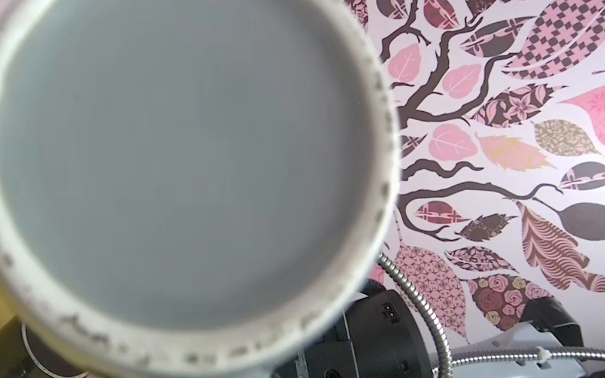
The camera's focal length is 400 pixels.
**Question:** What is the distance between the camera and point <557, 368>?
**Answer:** The camera is 0.338 meters from point <557, 368>.

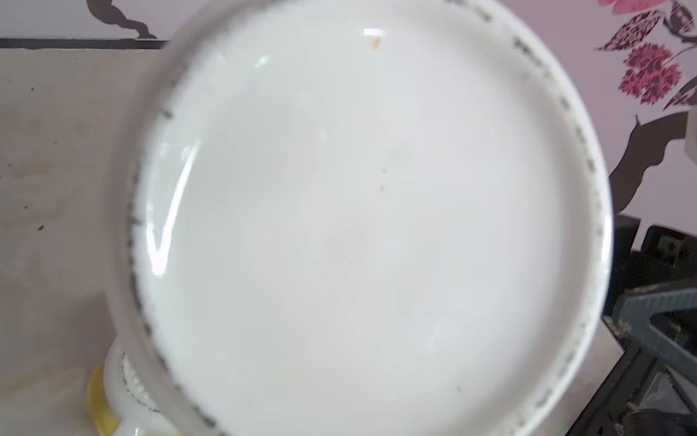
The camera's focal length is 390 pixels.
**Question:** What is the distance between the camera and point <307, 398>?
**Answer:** The camera is 0.059 meters from point <307, 398>.

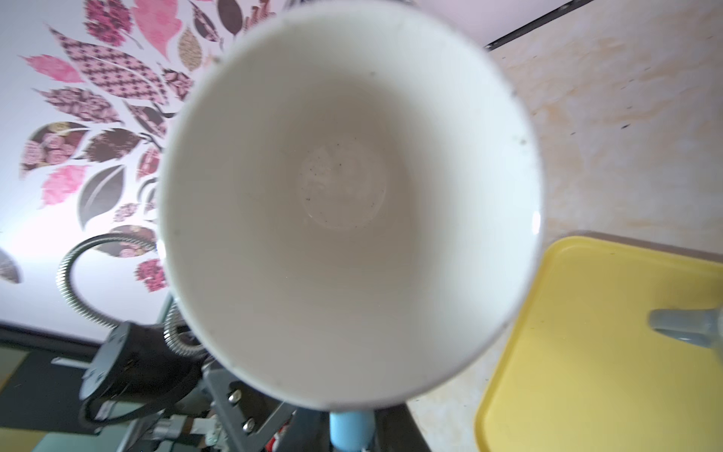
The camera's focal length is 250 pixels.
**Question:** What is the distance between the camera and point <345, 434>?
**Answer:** The camera is 0.060 meters from point <345, 434>.

